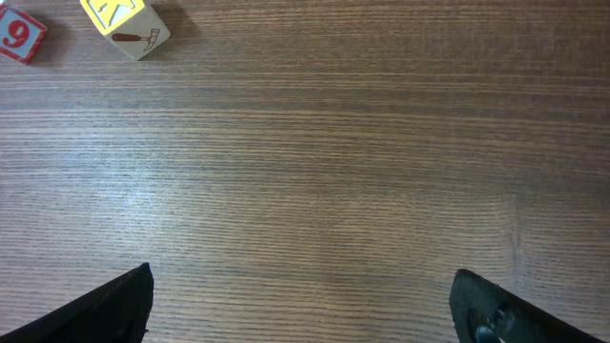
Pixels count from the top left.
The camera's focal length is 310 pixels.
Gripper-frame vertical error to the red-edged cube seen at (22, 30) in centimeters?
up by 7.1 centimeters
Camera distance of the red-edged cube seen at (22, 30) in centimeters?
about 19.4 centimeters
Along the gripper's pointing direction, how far is the fingertip plane from the airplane-marked cube seen at (126, 19) in centimeters?
about 12.0 centimeters
Which way is the red-edged cube seen at (22, 30) from the fingertips, left or right, and how far in centimeters?
left by 17.8 centimeters
Relative to the gripper's current aim, how far over and up or down is the airplane-marked cube seen at (126, 19) in centimeters?
left by 10.0 centimeters; up by 7.7 centimeters
